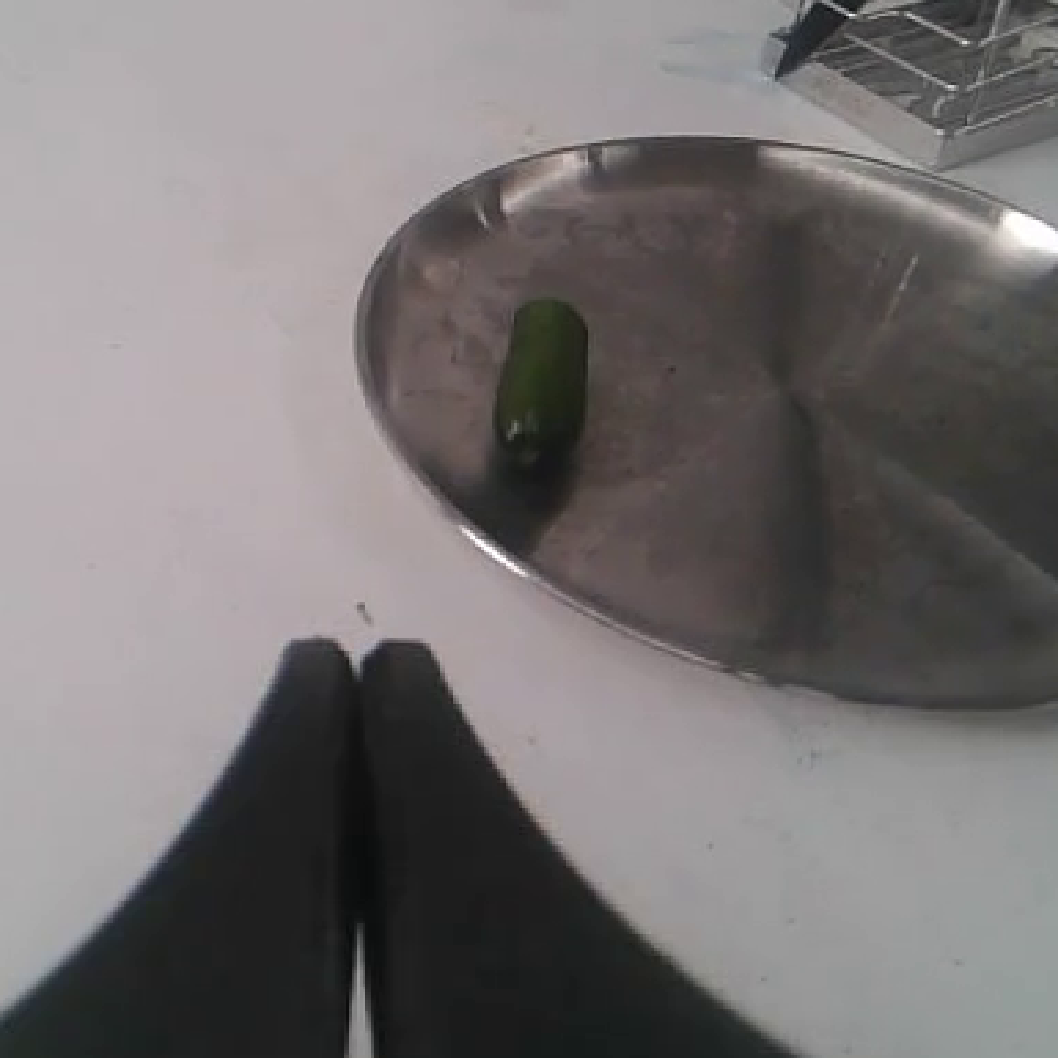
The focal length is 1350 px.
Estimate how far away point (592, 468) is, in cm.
36.4
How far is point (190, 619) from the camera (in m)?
0.31
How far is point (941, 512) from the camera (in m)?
0.35
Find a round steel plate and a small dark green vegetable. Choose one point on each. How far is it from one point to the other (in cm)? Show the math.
Round steel plate: pixel (894, 468), depth ≈ 37.0 cm
Small dark green vegetable: pixel (542, 377), depth ≈ 36.5 cm
Offset in the image plane ≈ 9.9 cm
Depth offset = 37.0 - 36.5 = 0.5 cm
Total distance = √(offset in the image plane² + depth offset²) = √(9.9² + 0.5²) = 9.9 cm
